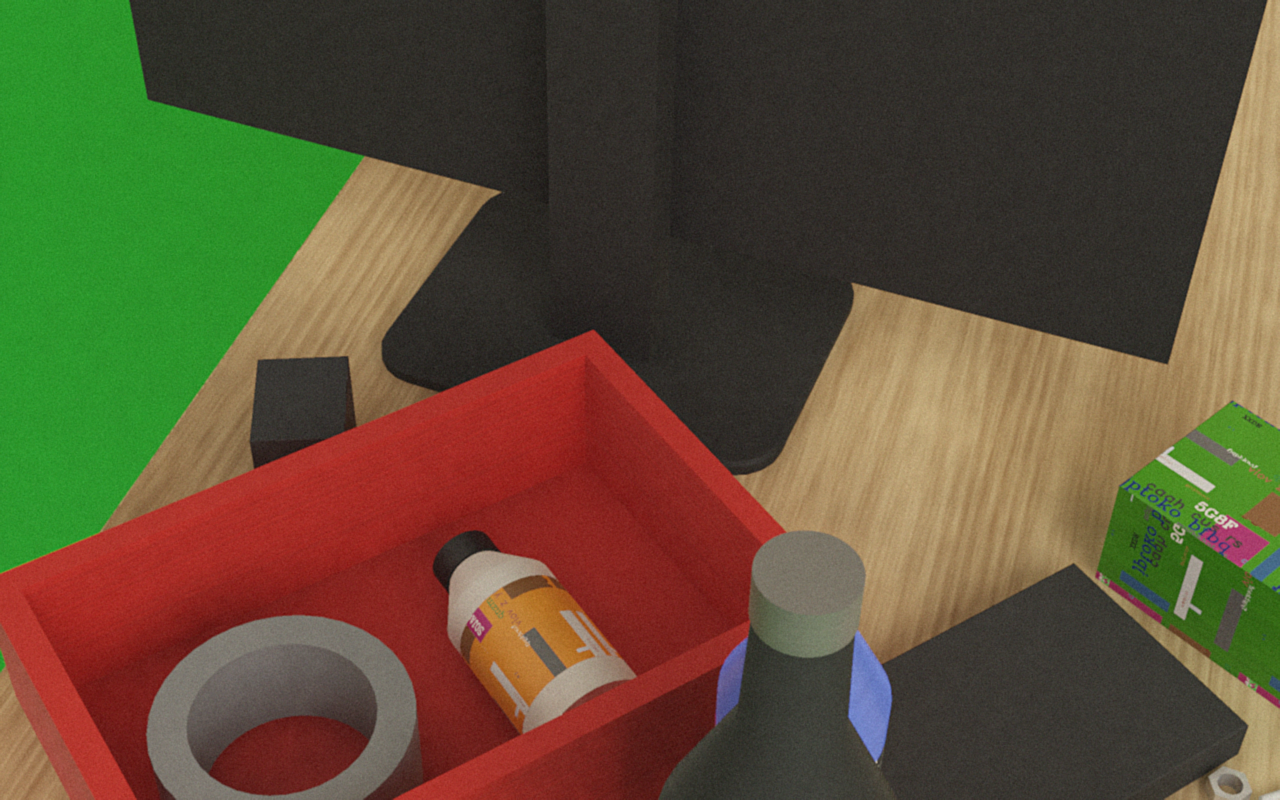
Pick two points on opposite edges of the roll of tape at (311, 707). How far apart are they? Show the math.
True span ≈ 10.6 cm
Edge pixels: (152, 707), (416, 707)
Apparent span = 416 − 152 = 264 px
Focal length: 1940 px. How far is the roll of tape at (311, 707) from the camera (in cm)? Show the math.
Depth = focal length × true span / apparent span = 1940 × 10.6 / 264 = 77.9 cm
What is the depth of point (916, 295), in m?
0.945
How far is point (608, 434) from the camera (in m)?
0.923
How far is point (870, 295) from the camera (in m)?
1.064
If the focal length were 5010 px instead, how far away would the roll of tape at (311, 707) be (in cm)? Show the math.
Depth = focal length × true span / apparent span = 5010 × 10.6 / 264 = 201.2 cm
